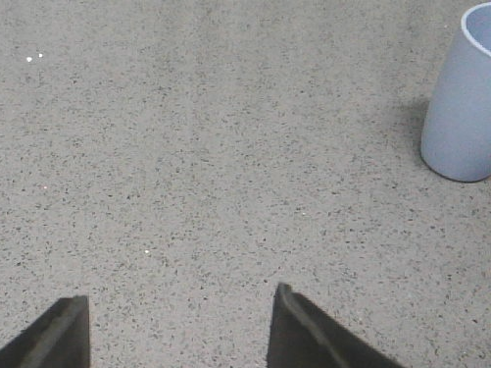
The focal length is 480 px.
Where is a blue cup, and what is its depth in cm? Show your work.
Location: (457, 127)
Opposite edges: (455, 33), (455, 180)
Span in pixels = 180 - 33 = 147 px
Real span ≈ 10.5 cm
Depth = focal length × real span / span in pixels = 480 × 10.5 / 147 = 34.3 cm
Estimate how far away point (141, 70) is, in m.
0.449
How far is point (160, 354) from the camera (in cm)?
28.0
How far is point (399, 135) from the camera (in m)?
0.390
